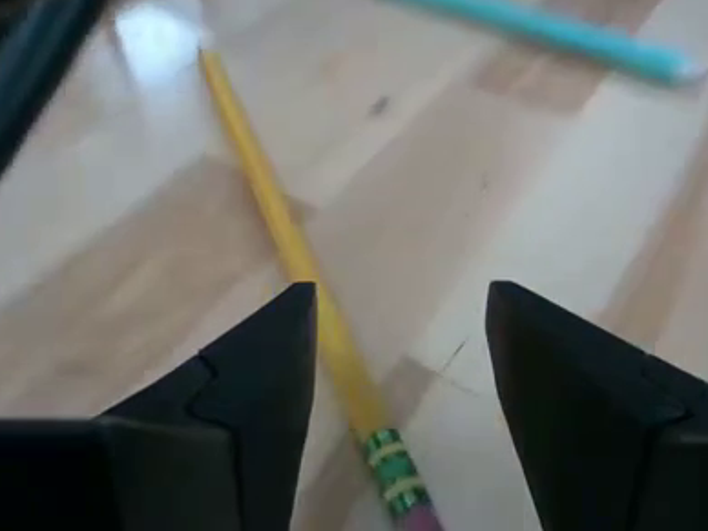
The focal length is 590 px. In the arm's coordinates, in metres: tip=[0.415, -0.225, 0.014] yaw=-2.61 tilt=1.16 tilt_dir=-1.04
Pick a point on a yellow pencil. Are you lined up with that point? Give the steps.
Yellow pencil: pixel (387, 457)
Going straight down, the gripper lands at: (402, 376)
Gap right in the picture ≈ -0.003 m
Gap up in the picture ≈ -0.018 m
Picture right, in the arm's axes = (cos(yaw), sin(yaw)) = (cos(-2.61), sin(-2.61)) = (-0.862, -0.507)
Picture up, in the arm's axes = (-sin(yaw), cos(yaw)) = (0.507, -0.862)
Move = gap right * picture right + gap up * picture up = -0.003 * (-0.862, -0.507) + (-0.018) * (0.507, -0.862) = (-0.007, 0.017) m
Goal = tip + move = (0.415, -0.225) + (-0.007, 0.017) = (0.408, -0.208) m
Distance to move = sqrt((-0.007)^2 + 0.017^2) = 0.018 m
Lined up (within 0.02 m)? 0.018 < 0.02, so yes
